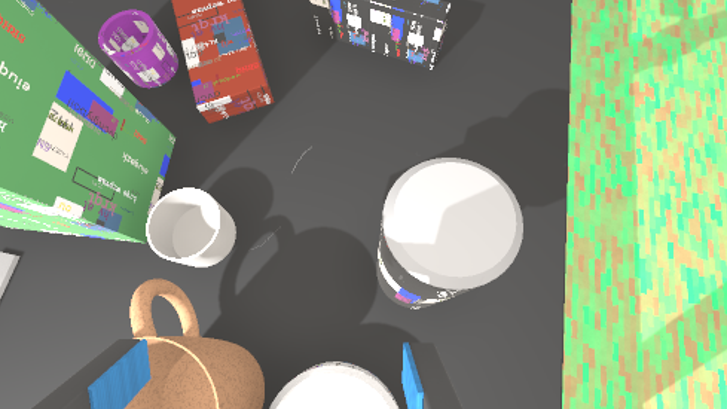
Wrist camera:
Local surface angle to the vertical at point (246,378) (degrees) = 3
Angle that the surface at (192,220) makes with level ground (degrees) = 1
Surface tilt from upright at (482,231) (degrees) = 90
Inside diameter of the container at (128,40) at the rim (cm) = 4
